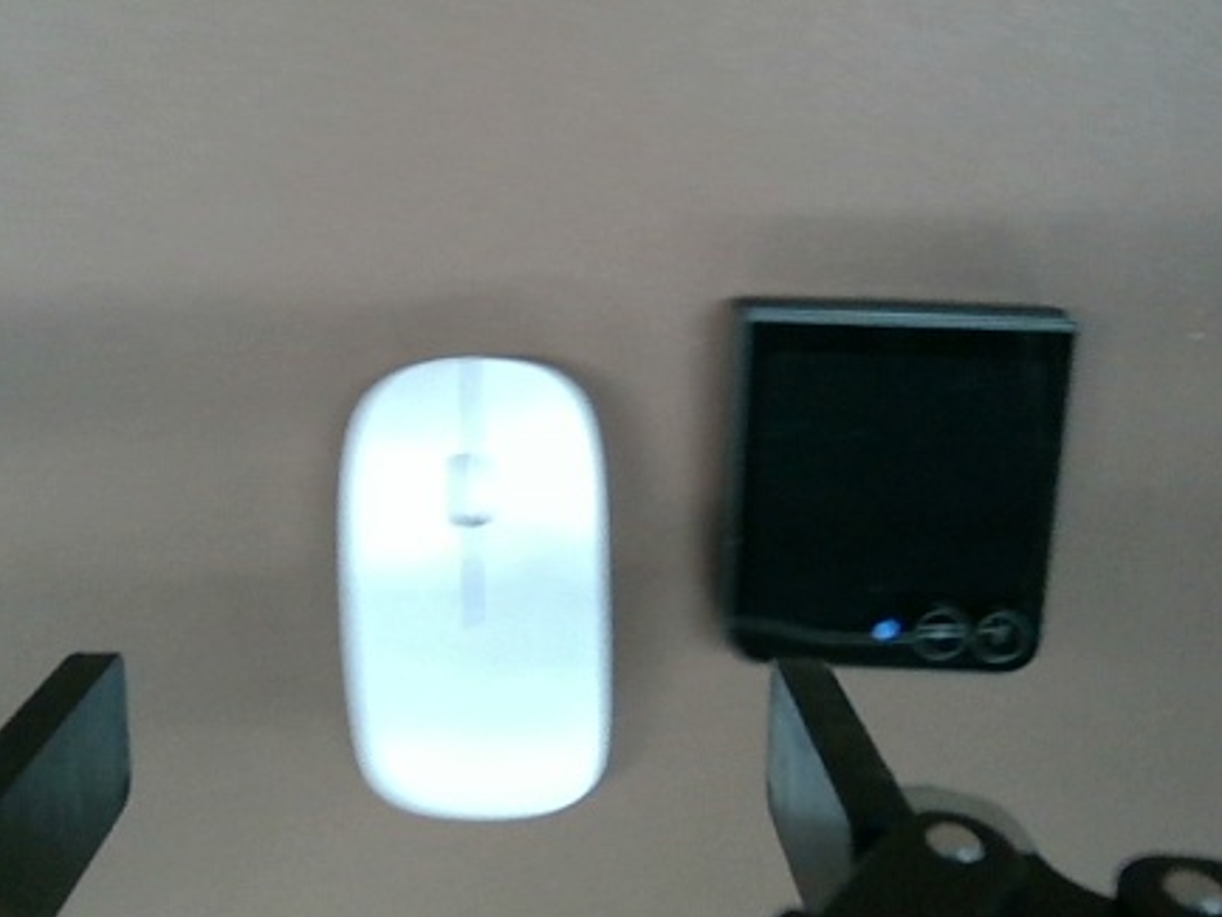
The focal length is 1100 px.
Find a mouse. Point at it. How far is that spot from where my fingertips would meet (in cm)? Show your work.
Where the fingertips would meet: pixel (448, 721), depth ≈ 16.4 cm
Mouse: pixel (472, 478), depth ≈ 23.4 cm
Forward = object depth - fingertip depth = 23.4 - 16.4 = 7.0 cm
Right of the fingertips ≈ 0.1 cm
Down from the fingertips ≈ -2.6 cm
Total distance = √(forward² + right² + down²) = √(7.0² + 0.1² + (-2.6)²) = 7.5 cm
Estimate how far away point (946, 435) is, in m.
0.237
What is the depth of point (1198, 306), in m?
0.241
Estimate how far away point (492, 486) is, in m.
0.233
